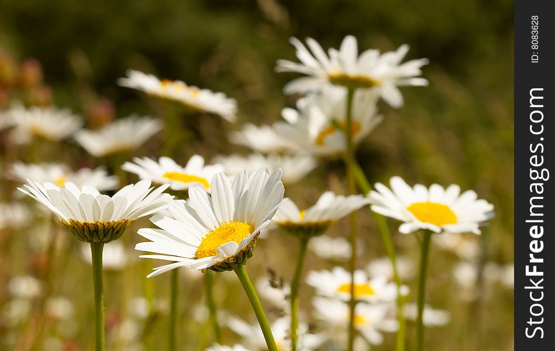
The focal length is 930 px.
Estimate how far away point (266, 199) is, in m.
0.265
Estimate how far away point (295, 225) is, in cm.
33.6
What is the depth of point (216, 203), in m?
0.278
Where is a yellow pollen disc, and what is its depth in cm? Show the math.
Location: (223, 237)
Opposite edges: (195, 255), (249, 224)
Size in pixels = sqrt((249 - 195)^2 + (255 - 224)^2) = 62 px
True size ≈ 1.8 cm
Depth = focal length * true size / size in pixels = 930 * 1.8 / 62 = 27.0 cm
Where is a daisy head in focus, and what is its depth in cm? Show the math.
Location: (98, 207)
Opposite edges: (17, 188), (165, 207)
Size in pixels = sqrt((165 - 17)^2 + (207 - 188)^2) = 149 px
True size ≈ 4.3 cm
Depth = focal length * true size / size in pixels = 930 * 4.3 / 149 = 26.8 cm
